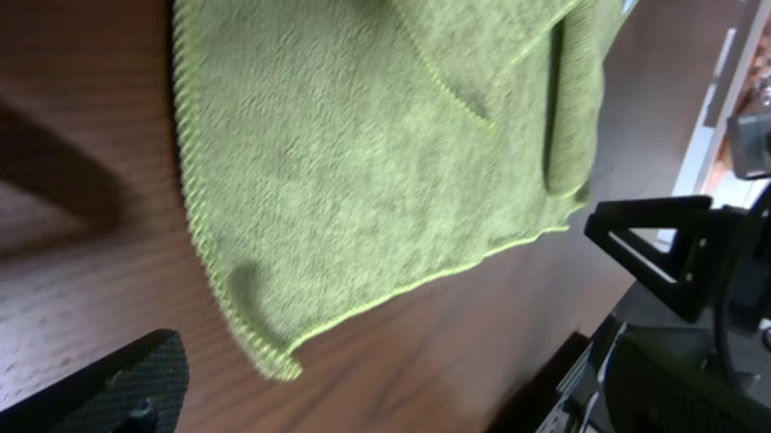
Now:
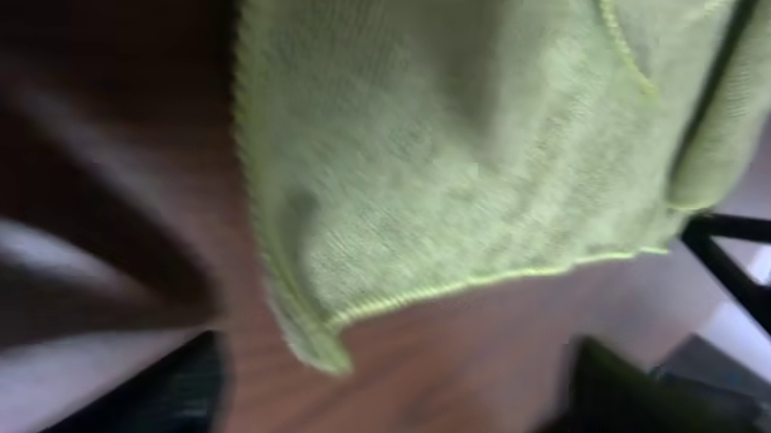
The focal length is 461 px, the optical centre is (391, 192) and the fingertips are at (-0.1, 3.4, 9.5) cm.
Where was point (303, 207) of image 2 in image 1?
[249, 271]
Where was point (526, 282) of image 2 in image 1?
[446, 281]
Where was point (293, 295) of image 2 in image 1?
[255, 332]
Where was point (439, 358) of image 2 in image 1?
[388, 357]
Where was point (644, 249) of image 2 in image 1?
[545, 230]
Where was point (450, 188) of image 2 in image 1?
[358, 229]
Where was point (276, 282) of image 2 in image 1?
[241, 327]
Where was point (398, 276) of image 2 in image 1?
[335, 302]
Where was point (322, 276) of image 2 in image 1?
[276, 316]
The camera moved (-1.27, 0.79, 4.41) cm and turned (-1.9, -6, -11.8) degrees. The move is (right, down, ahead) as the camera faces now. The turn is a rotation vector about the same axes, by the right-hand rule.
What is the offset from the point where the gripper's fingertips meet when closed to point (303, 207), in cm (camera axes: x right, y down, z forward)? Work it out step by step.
In image 1: (249, 271)
Lens distortion: small
Without the rotation = (249, 271) rotated by (1.9, 6, 11.8) degrees = (289, 229)
Parallax in y = 229 − 207 = 22 px
Pixels from centre = 229 − 192 = 37 px
Depth = (focal length × move down − pixels from centre × move ahead) / parallax = (461 × 0.79 − 37 × 4.41) / 22 = (364.19 − 163.17) / 22 = 201.02 / 22 = 9.1 cm
Right of the camera = (x − centre x) × depth / focal length = (303 − 391) × 9.1 / 461 = -1.7 cm
Down from the camera = (y − centre y) × depth / focal length = (207 − 192) × 9.1 / 461 = 0.3 cm
Offset = (right, down, depth) − fingertips = (-1.7, 0.3, 9.1) − (-0.1, 3.4, 9.5) = (-1.6, -3.1, -0.4) cm
If I closed now, would that point be between the fingertips? no
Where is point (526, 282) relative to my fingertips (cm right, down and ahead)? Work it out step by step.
In image 1: (446, 281)
Lens distortion: small
Without the rotation = (446, 281) rotated by (1.9, 6, 11.8) degrees = (477, 281)
Parallax in x = 477 − 526 = -49 px
Pixels from centre = 477 − 391 = 86 px
Depth = (focal length × move right − pixels from centre × move ahead) / parallax = (461 × (-1.27) − 86 × 4.41) / (-49) = (-585.47 − 379.26) / (-49) = -964.73 / (-49) = 19.7 cm
Right of the camera = (x − centre x) × depth / focal length = (526 − 391) × 19.7 / 461 = 5.8 cm
Down from the camera = (y − centre y) × depth / focal length = (282 − 192) × 19.7 / 461 = 3.8 cm
Offset = (right, down, depth) − fingertips = (5.8, 3.8, 19.7) − (-0.1, 3.4, 9.5) = (5.9, 0.4, 10.2) cm
If I closed now, would that point be between the fingertips? no
